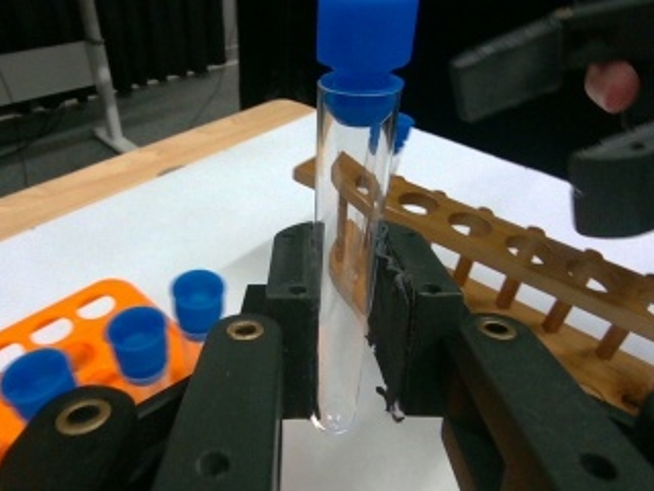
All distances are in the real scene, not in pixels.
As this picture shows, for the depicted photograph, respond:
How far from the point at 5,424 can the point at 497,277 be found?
310mm

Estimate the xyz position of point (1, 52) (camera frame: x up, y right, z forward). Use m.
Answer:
(0.740, -1.248, 1.608)

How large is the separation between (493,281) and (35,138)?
194.0cm

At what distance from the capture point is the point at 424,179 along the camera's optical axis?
0.450 meters

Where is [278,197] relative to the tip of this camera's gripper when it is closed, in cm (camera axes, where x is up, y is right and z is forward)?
(5.0, -4.8, 28.5)

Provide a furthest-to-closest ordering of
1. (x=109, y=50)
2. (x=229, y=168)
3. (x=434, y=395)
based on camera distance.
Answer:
(x=109, y=50) → (x=229, y=168) → (x=434, y=395)

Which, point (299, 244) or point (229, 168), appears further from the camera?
point (229, 168)

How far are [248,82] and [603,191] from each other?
1.510 m

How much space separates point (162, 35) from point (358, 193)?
7.989 feet

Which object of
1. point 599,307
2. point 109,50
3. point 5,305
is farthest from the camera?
point 109,50

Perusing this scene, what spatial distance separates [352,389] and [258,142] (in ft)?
1.365

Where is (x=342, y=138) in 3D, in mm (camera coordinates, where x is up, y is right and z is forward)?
(16, 2, 66)

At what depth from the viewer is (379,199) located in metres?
0.073

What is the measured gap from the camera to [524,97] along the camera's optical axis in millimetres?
184

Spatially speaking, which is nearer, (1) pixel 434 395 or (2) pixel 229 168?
(1) pixel 434 395

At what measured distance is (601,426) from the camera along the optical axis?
0.053 metres

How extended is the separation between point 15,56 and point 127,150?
448 millimetres

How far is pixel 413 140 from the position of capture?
1.721 ft

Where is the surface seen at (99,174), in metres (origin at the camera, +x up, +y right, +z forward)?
(0.072, -0.233, 0.437)

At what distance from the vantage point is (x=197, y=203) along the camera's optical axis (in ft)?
1.239

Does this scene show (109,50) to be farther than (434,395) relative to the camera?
Yes

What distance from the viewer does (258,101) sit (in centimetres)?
150.6

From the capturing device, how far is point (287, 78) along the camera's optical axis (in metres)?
1.400

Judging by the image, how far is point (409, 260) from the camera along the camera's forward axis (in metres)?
0.085

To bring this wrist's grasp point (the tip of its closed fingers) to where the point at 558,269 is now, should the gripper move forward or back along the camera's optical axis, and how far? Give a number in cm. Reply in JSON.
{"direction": "forward", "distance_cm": 10.1}

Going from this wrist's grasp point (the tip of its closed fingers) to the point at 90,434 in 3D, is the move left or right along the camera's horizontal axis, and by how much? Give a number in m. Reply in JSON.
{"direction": "left", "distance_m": 0.033}

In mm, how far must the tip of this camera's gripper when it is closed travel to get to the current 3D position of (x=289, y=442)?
144
